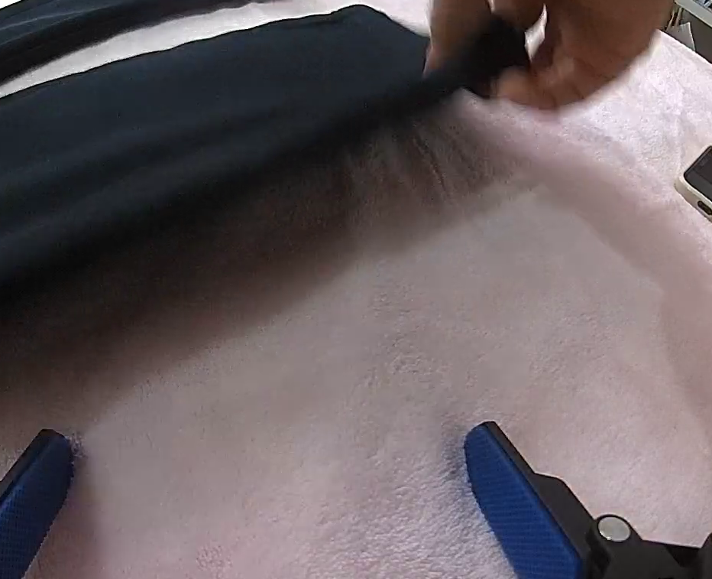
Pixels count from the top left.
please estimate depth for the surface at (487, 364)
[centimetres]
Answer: 12.3 centimetres
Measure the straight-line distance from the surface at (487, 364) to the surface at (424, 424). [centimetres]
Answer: 2.6 centimetres
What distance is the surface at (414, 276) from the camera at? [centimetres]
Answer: 13.8 centimetres
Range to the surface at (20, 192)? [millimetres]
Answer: 127 millimetres
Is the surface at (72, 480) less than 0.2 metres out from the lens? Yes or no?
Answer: yes
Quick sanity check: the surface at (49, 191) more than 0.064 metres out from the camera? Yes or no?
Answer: yes
